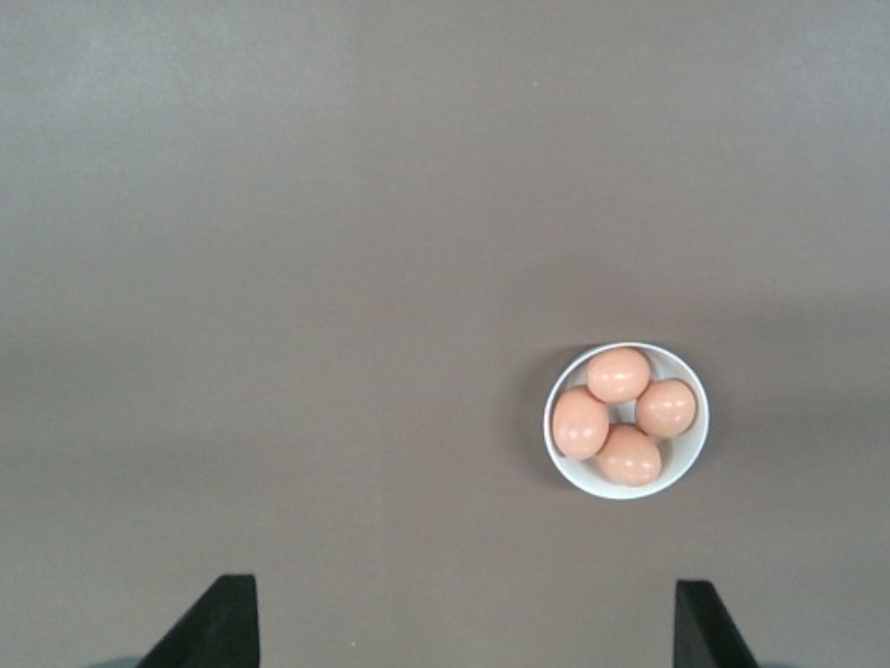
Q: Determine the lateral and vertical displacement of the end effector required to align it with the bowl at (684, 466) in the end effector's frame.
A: It's 5.3 inches right and 3.0 inches down in the gripper's frame.
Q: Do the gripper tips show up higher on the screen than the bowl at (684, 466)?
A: No.
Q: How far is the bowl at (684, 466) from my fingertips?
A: 14.9 inches, roughly.
